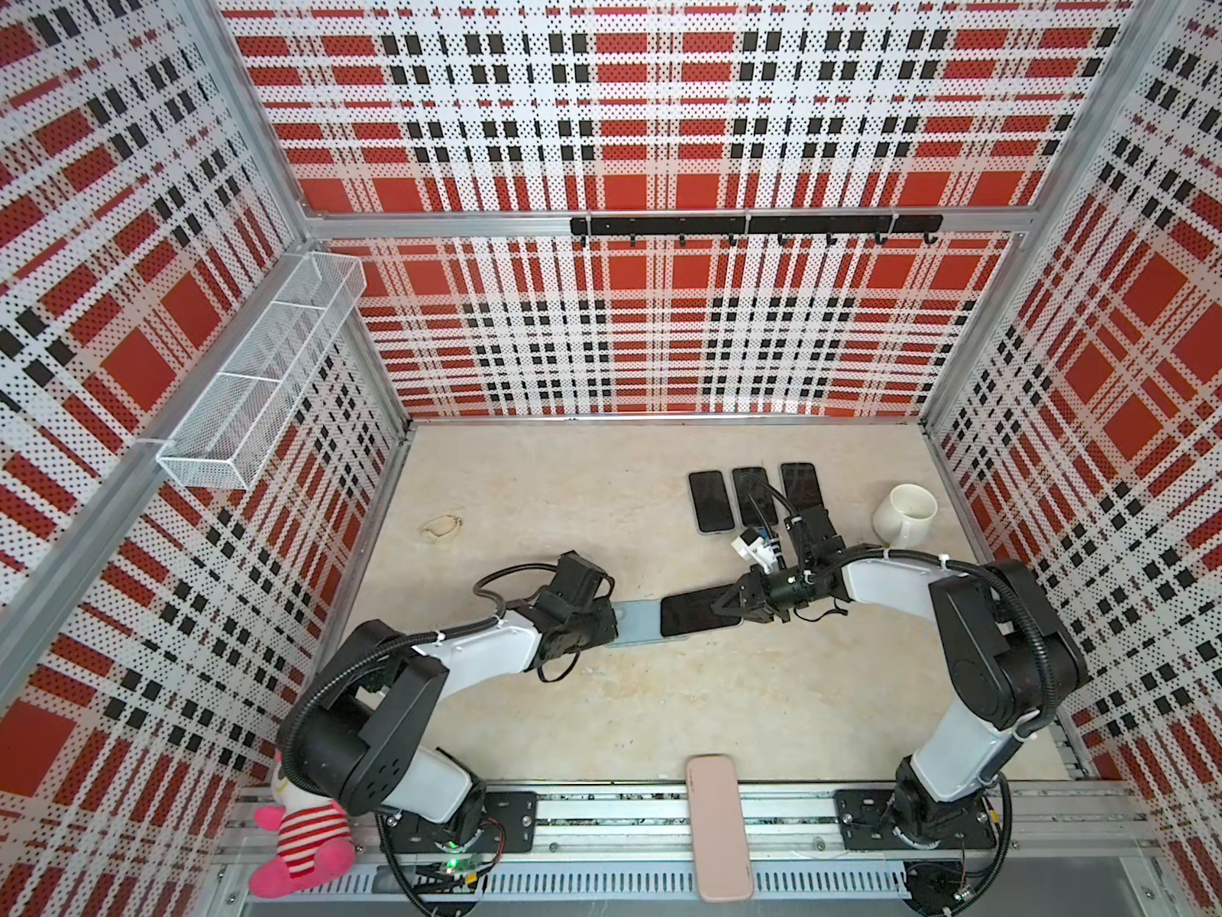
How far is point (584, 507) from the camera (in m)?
1.090
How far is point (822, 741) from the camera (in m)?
0.820
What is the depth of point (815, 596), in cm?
80.2
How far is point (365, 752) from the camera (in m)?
0.438
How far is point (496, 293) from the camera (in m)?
1.037
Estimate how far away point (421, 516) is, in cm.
107.3
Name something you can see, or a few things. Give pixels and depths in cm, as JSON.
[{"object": "blue case", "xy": [711, 502], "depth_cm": 108.1}, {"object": "aluminium base rail", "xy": [597, 846], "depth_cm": 74.4}, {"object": "white wire basket", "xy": [229, 426], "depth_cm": 70.8}, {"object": "pink phone on rail", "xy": [722, 850], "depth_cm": 71.1}]
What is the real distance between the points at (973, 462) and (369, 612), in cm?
117.3
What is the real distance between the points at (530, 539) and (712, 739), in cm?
46.9
